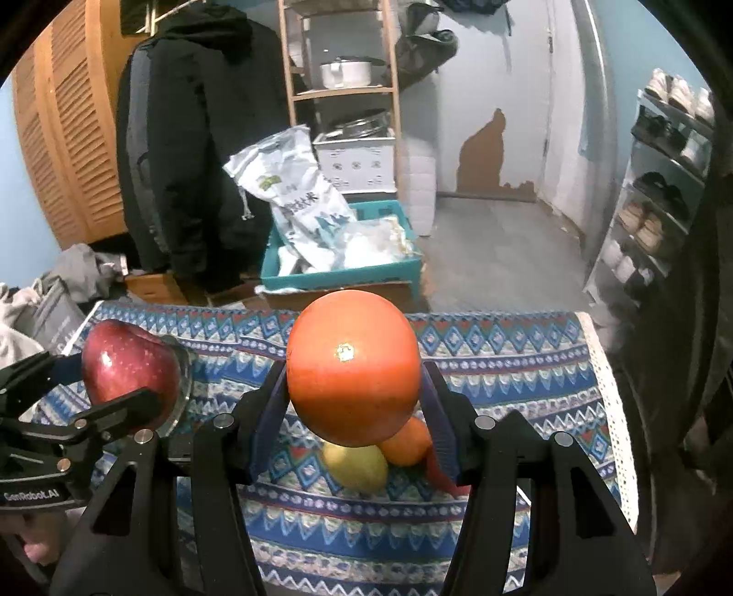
(1) From the camera's view, is it untrue that the red apple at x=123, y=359 is not to the right of the round orange at x=352, y=367?
[a] no [b] yes
Solution: a
(2) Suppose the red apple gets nudged to the left in the picture; would it end up more centred?
[a] yes [b] no
Solution: b
(3) If a portrait-mode effect kept the foreground crisp and blurred the background, which of the round orange at x=352, y=367 or the yellow fruit at x=357, y=468 would end up blurrier?
[a] the round orange [b] the yellow fruit
Solution: b
(4) Does the red apple fall short of being as close to the camera as the yellow fruit at x=357, y=468?
[a] yes [b] no
Solution: b
